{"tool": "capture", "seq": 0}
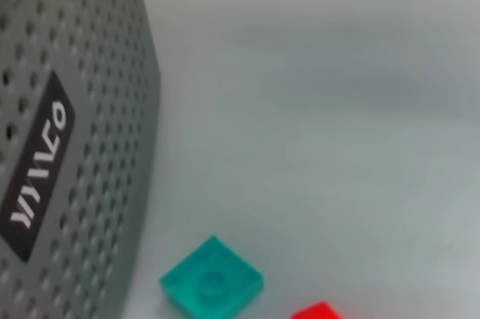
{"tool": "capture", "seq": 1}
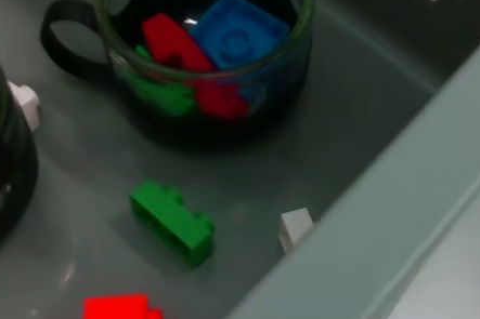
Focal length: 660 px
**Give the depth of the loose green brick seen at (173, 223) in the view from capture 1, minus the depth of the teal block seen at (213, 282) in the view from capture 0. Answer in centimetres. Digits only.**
-6.7

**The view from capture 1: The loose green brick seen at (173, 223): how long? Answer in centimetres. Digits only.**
3.2

